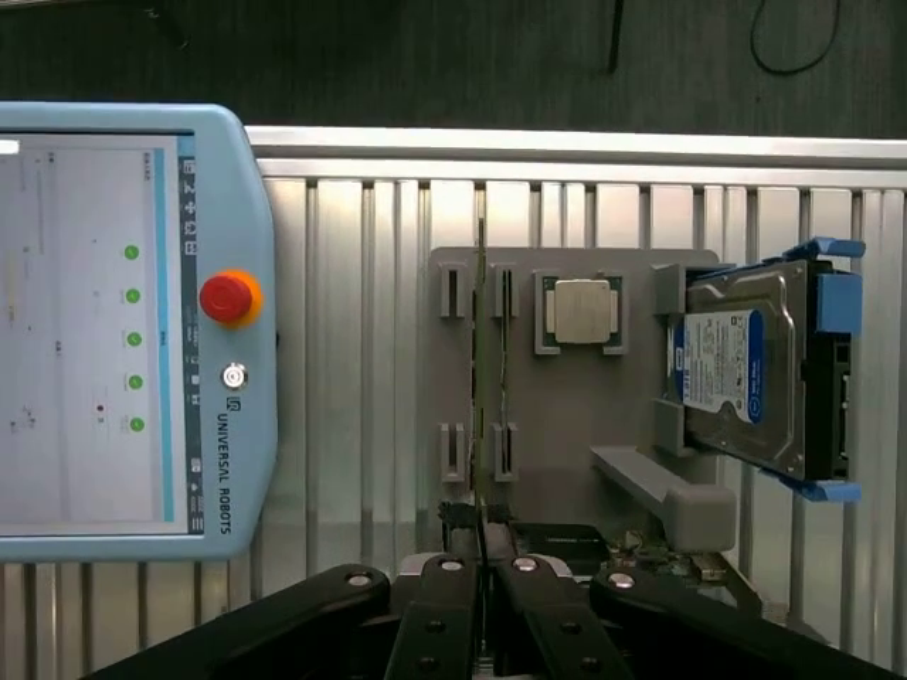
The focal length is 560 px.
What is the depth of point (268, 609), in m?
0.09
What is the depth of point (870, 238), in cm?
41.0
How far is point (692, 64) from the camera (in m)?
1.27
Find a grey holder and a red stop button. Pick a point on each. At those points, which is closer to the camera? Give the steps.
Grey holder: pixel (697, 513), depth ≈ 26.0 cm
Red stop button: pixel (224, 298), depth ≈ 33.6 cm
Compare the depths: 26.0 < 33.6
Answer: grey holder
